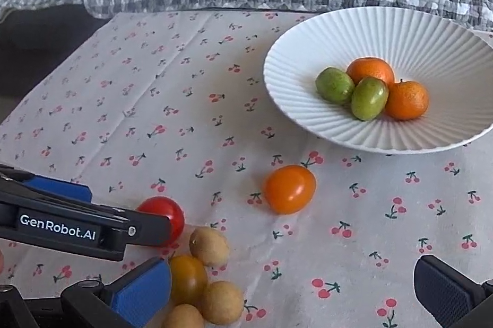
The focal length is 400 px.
If this photo were mirrored left-to-right, would the yellow-orange tomato at (x=188, y=279) then appear to the left of the orange tomato at (x=289, y=189)?
no
If the photo were rotated 180 degrees, which side of the yellow-orange tomato at (x=188, y=279) would the orange tomato at (x=289, y=189) be on, right or left?
left
If the picture loses rows of pixels from its top, does the yellow-orange tomato at (x=188, y=279) outlast the orange tomato at (x=289, y=189)?
yes
